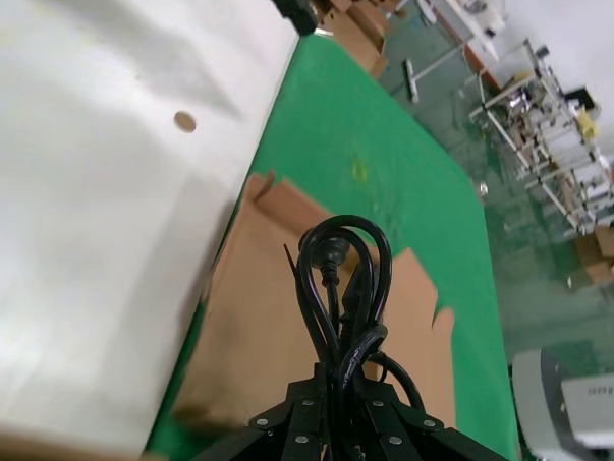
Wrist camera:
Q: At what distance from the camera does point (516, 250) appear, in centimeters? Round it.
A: 350
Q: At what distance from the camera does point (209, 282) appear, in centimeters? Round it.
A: 34
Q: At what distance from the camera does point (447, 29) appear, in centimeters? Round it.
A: 472
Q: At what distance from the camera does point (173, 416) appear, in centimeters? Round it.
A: 30
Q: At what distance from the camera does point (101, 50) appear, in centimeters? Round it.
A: 42
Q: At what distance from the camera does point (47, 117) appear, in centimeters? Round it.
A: 35
